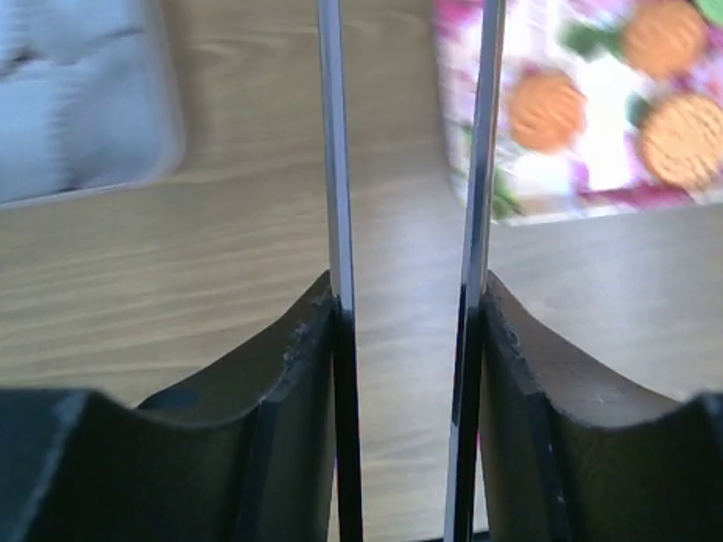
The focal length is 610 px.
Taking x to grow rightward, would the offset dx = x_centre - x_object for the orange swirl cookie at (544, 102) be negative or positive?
Negative.
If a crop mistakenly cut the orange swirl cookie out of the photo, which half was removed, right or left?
Right.
